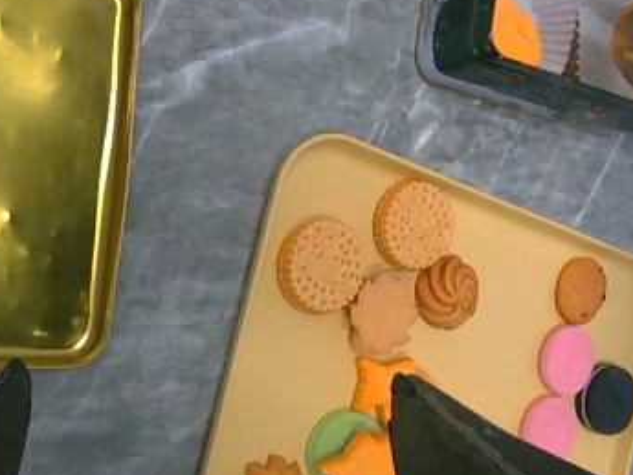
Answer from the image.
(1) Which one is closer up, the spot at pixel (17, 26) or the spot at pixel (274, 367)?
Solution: the spot at pixel (17, 26)
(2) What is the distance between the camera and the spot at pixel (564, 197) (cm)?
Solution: 47.4 centimetres
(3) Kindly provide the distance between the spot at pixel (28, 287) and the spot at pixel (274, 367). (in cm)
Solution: 12.8 centimetres
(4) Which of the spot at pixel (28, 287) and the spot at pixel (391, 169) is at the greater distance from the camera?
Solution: the spot at pixel (391, 169)
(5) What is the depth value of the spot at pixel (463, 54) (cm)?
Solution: 37.8 centimetres
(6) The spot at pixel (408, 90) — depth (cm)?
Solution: 40.8 centimetres
